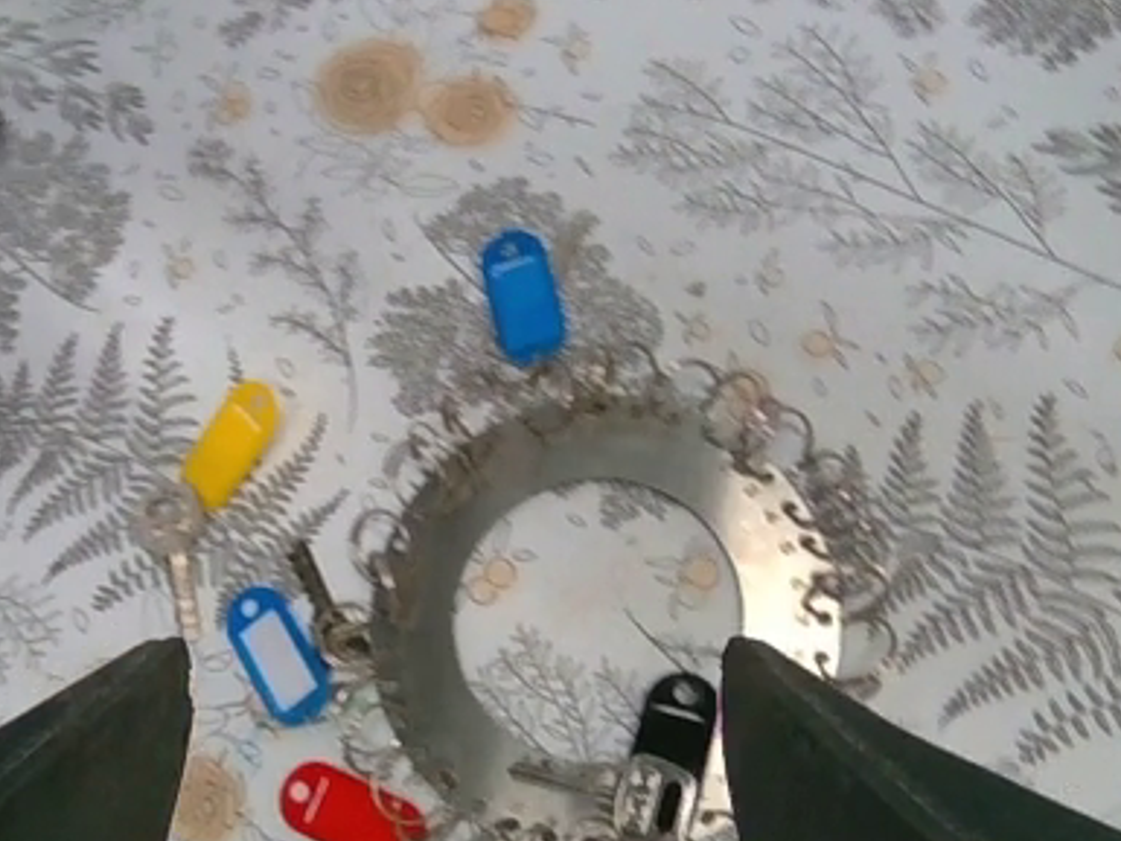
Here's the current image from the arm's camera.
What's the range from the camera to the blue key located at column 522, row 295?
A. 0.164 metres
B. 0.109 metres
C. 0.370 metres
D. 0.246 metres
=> C.
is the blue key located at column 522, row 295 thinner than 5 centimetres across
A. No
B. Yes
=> B.
